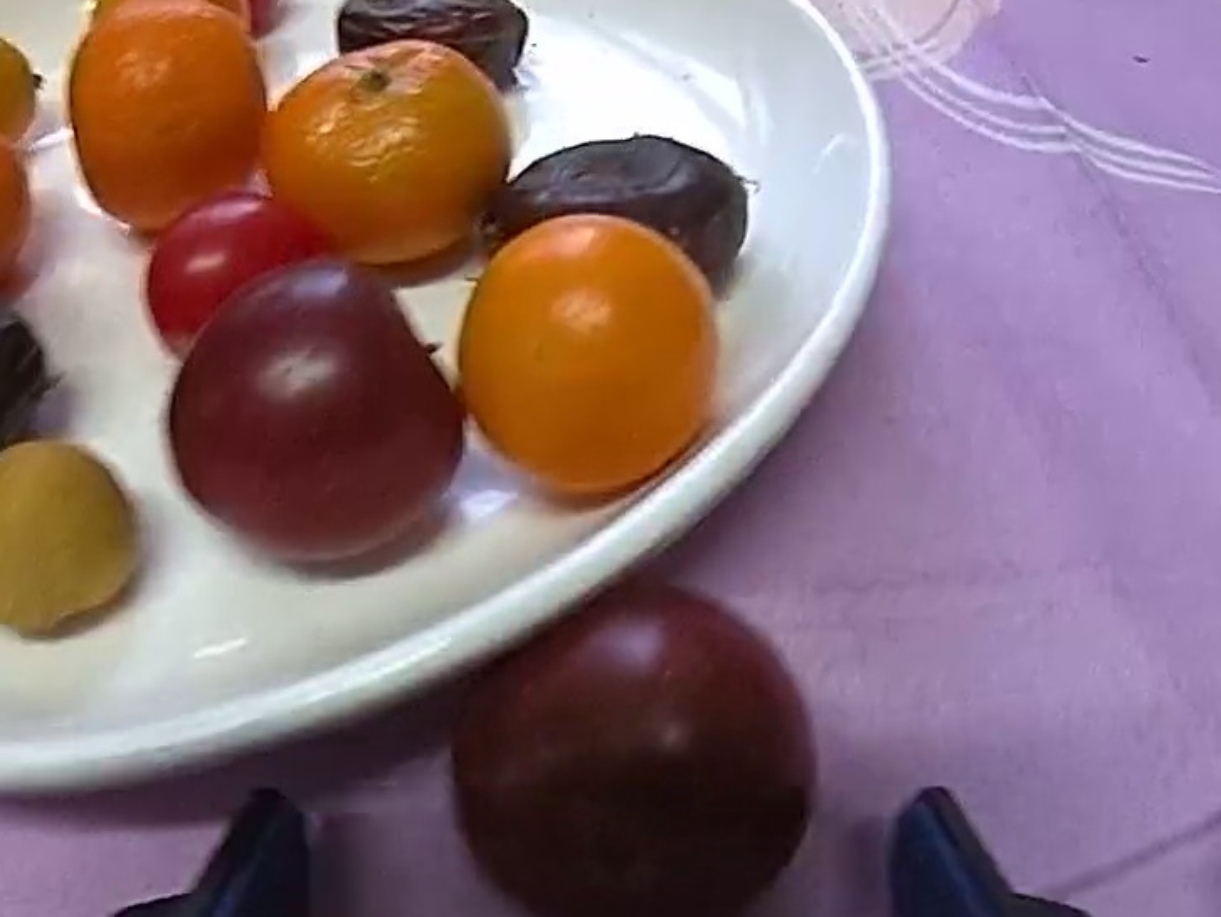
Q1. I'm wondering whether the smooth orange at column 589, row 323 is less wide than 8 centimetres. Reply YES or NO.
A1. YES

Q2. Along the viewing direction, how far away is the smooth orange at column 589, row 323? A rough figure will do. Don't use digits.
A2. Twelve centimetres

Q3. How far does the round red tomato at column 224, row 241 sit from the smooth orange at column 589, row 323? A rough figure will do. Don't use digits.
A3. Six centimetres

